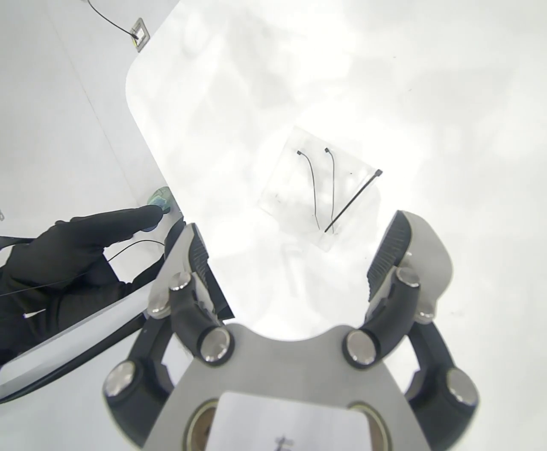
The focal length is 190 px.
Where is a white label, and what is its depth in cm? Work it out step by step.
Pixel: (248, 422)
Endpoints: (213, 421), (367, 421)
Span in the image = 367 - 213 = 154 px
True span: about 3.5 cm
Depth = focal length * true span / span in the image = 190 * 3.5 / 154 = 4.3 cm
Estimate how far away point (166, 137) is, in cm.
28.4
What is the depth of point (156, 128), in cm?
28.7
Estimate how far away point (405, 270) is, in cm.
7.5
